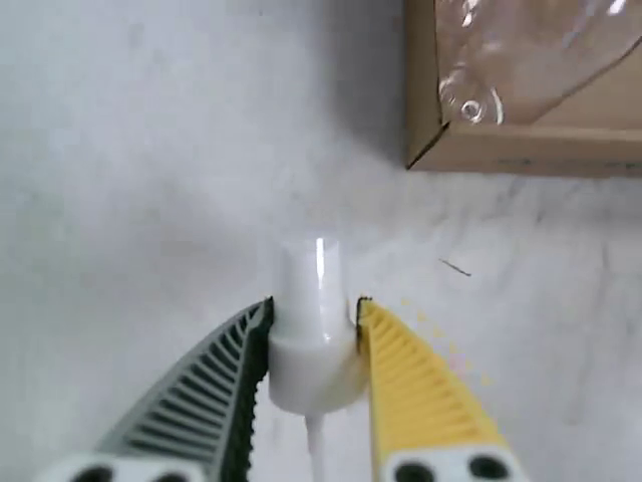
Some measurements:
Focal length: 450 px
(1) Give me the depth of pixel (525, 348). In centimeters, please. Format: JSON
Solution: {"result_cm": 21.1}
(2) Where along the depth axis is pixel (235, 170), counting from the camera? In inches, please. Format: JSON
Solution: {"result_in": 8.3}
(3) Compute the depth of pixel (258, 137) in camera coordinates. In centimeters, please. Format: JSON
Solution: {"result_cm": 21.3}
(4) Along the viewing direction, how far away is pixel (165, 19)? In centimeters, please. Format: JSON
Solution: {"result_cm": 21.9}
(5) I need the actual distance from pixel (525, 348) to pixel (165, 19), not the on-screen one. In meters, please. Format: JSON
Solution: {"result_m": 0.231}
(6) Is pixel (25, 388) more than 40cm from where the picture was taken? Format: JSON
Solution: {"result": false}
